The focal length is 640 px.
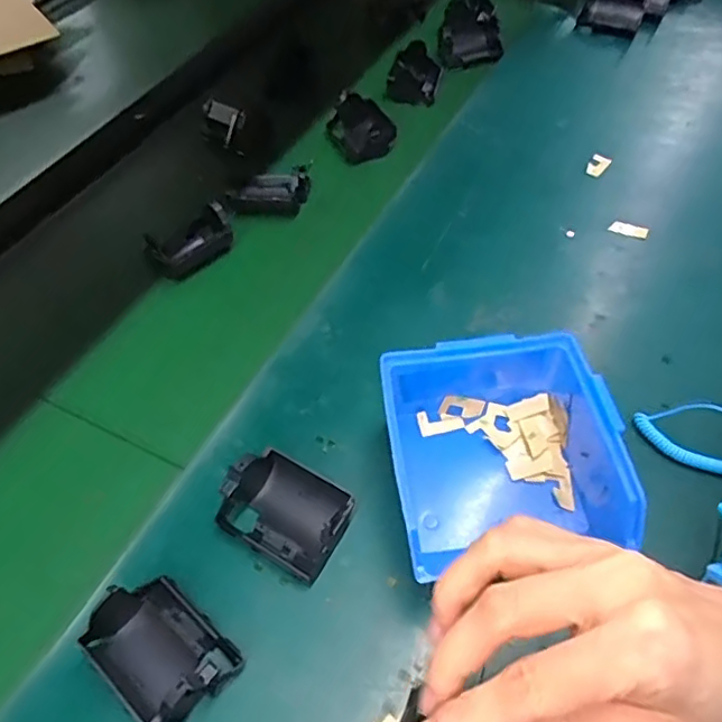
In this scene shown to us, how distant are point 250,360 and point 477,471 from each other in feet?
0.606

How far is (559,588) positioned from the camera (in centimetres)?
21.8

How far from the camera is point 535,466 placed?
0.403 m

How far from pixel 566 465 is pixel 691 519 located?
0.275 feet

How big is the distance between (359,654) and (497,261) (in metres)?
0.321

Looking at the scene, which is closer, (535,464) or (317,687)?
(317,687)

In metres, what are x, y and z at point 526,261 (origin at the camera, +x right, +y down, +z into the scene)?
(0.137, -0.082, 0.527)

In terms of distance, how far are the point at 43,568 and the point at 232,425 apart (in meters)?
0.144

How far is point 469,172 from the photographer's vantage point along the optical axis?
60.6 centimetres

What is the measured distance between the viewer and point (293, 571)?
37.0 centimetres

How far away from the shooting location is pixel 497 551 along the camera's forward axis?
0.764ft

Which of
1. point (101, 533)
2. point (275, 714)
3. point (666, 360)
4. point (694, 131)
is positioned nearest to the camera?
point (275, 714)

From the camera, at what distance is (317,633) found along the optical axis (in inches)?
13.93

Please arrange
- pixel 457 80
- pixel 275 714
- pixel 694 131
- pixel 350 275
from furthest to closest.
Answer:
1. pixel 457 80
2. pixel 694 131
3. pixel 350 275
4. pixel 275 714

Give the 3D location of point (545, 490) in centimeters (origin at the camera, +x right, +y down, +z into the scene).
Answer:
(11.5, 8.0, 39.6)

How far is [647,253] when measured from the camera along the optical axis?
1.746 ft

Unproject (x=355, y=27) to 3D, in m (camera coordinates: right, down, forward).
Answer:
(-0.007, -0.430, 0.822)

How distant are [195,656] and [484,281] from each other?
1.116ft

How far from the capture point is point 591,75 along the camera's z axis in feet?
2.325

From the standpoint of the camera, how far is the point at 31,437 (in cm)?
45.4

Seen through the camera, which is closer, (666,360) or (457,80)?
(666,360)

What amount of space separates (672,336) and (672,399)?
0.056 metres

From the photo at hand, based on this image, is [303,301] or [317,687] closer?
[317,687]
